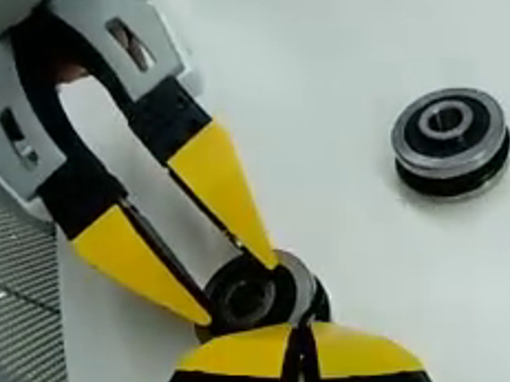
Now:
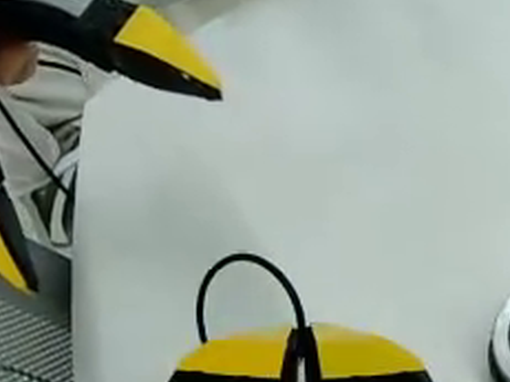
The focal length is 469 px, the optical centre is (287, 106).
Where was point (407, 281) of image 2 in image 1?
[334, 133]
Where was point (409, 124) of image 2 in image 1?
[341, 32]
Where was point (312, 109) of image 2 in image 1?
[262, 33]
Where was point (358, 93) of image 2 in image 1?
[301, 17]
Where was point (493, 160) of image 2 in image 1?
[407, 47]
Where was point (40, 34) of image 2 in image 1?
moved
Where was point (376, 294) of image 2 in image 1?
[309, 145]
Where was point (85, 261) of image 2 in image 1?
hidden
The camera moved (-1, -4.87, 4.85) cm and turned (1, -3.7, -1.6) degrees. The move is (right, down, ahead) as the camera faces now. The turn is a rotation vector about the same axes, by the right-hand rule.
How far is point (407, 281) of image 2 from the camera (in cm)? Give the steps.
In image 1: (334, 133)
Lens distortion: too large to triangulate
Depth ≈ 16.3 cm
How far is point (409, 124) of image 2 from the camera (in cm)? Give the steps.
In image 1: (341, 32)
Lens distortion: small
Without the rotation = (341, 32) rotated by (-1, 3.7, 1.6) degrees = (374, 42)
Disparity in y = 42 - 124 = -82 px
Pixels from centre = 42 - 106 = -64 px
Depth = (focal length * move down - pixels from centre * move ahead) / disparity = (469 * (-4.87) - (-64) * 4.85) / (-82) = (-2284.03 - (-310.4)) / (-82) = -1973.63 / (-82) = 24.1 cm
